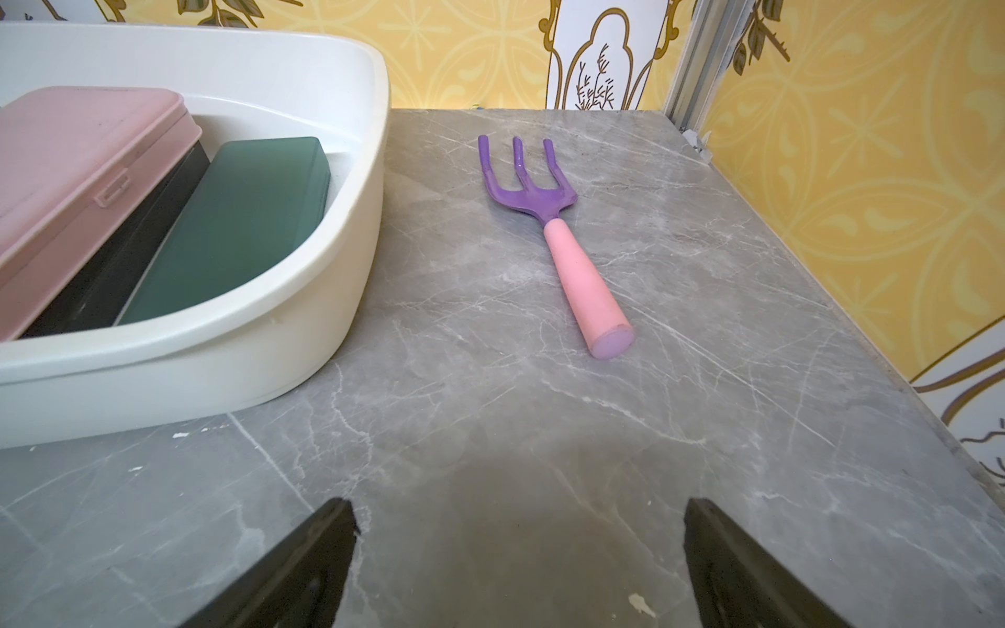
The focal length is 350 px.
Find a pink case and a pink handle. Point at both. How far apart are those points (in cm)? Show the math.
Pink case: pixel (92, 145), depth ≈ 19.7 cm
Pink handle: pixel (605, 328), depth ≈ 19.1 cm
Gap across the image ≈ 30.0 cm
Depth gap = 19.7 - 19.1 = 0.6 cm
Total distance = √(gap across the image² + depth gap²) = √(30.0² + 0.6²) = 30.0 cm
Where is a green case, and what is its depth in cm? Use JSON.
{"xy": [253, 210], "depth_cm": 21.9}
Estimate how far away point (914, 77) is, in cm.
24.8
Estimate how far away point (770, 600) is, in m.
0.064
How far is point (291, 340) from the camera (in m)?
0.147
